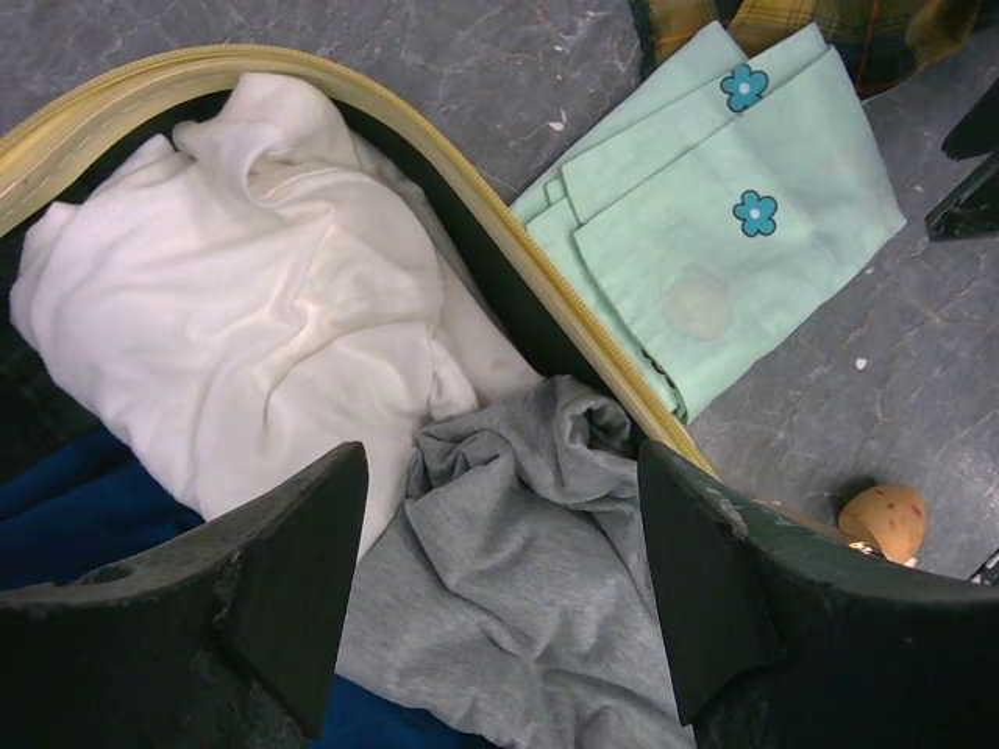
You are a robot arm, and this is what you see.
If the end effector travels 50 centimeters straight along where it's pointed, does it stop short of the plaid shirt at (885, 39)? no
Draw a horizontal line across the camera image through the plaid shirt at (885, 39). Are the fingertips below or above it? In the camera image, the fingertips are below the plaid shirt at (885, 39).
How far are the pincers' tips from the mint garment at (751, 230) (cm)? It measures 24.8 centimeters.
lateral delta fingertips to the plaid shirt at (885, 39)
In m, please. 0.202 meters to the right or so.
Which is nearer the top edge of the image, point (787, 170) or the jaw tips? Point (787, 170) is closer to the top edge than the jaw tips.
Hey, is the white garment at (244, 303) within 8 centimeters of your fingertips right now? no
